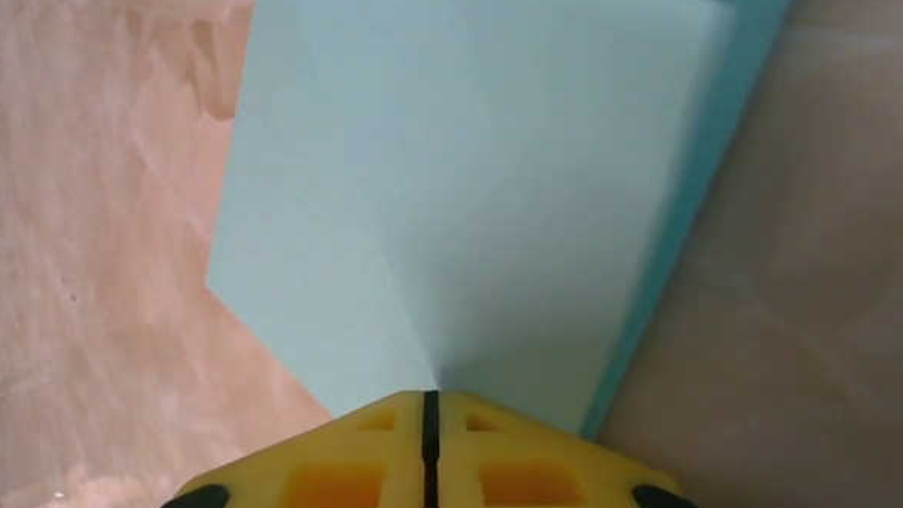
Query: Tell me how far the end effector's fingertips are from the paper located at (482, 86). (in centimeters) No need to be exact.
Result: The fingertips are 5 cm from the paper located at (482, 86).
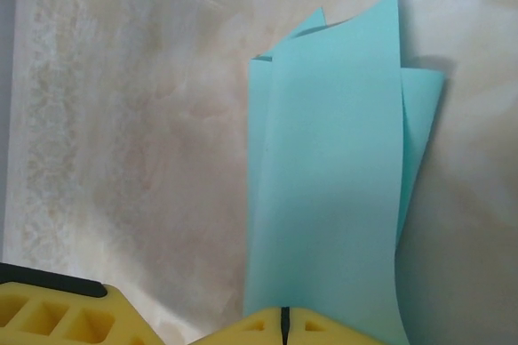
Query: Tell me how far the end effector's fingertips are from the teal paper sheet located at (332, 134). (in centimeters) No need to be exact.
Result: The fingertips are 5 cm from the teal paper sheet located at (332, 134).
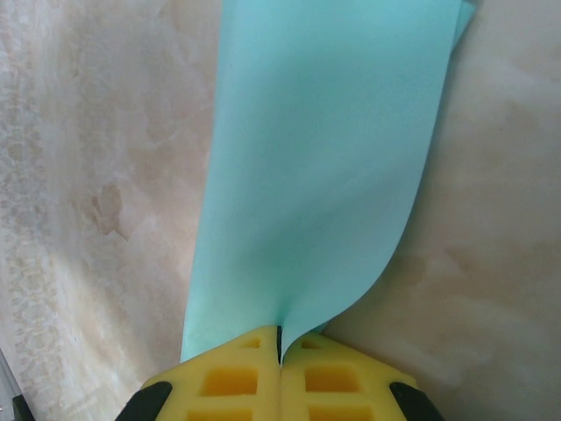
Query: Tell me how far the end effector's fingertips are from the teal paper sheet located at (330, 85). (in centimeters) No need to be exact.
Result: The fingertips are 7 cm from the teal paper sheet located at (330, 85).
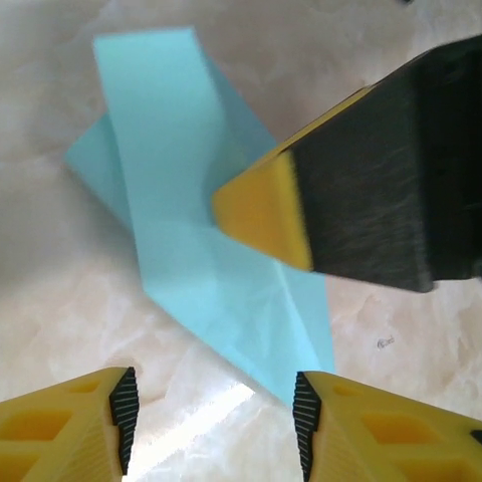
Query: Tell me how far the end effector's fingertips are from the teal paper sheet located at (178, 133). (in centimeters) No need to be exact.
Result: The fingertips are 8 cm from the teal paper sheet located at (178, 133).
